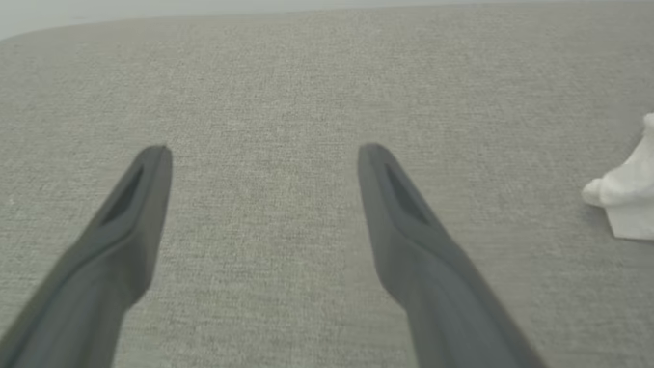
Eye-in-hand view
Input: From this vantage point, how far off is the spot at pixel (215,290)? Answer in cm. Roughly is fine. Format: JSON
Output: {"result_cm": 20}
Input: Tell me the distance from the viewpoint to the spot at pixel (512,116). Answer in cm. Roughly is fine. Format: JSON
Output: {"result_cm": 27}
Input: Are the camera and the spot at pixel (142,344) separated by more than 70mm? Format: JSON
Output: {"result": true}
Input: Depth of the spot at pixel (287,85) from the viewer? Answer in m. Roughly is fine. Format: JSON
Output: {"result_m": 0.31}
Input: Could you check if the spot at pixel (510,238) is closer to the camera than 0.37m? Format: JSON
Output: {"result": true}
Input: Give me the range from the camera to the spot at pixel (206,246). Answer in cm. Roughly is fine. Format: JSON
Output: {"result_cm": 21}
